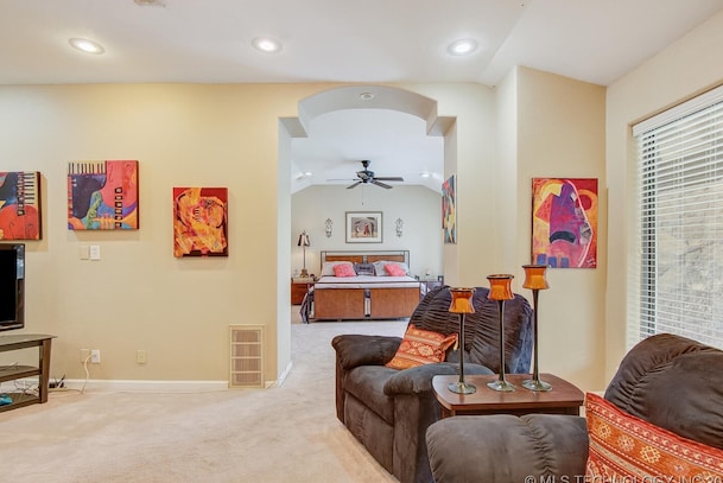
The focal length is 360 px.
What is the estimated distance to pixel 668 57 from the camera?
7.04 feet

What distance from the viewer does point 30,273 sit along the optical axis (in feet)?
10.0

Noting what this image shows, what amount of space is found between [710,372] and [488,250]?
2036 millimetres

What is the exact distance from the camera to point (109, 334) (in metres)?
3.07

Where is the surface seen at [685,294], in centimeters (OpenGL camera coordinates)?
(193, -32, -212)

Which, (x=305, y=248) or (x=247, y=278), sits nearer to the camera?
(x=247, y=278)

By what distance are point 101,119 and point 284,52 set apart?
5.86 feet

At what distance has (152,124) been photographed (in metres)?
3.08

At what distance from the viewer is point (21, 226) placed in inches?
119

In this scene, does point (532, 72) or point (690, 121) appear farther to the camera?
point (532, 72)

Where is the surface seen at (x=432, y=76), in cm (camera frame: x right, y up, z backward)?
(59, 136, -294)

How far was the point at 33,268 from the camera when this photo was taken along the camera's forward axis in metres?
3.06

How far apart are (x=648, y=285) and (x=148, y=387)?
12.9 ft

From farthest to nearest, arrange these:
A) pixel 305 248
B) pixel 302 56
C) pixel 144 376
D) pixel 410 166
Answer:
pixel 305 248, pixel 410 166, pixel 144 376, pixel 302 56

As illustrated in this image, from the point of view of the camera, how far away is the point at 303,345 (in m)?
4.44

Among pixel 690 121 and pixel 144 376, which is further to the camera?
pixel 144 376

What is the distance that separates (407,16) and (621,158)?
1.78 m

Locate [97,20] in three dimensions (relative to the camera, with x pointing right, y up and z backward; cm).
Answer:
(-161, 135, -219)

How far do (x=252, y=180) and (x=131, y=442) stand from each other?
2.04 metres

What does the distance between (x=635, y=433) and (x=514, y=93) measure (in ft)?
7.86

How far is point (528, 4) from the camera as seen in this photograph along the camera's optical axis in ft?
6.62

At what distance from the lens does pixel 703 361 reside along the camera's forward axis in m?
1.08

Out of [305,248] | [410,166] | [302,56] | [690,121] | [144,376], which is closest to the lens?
[690,121]
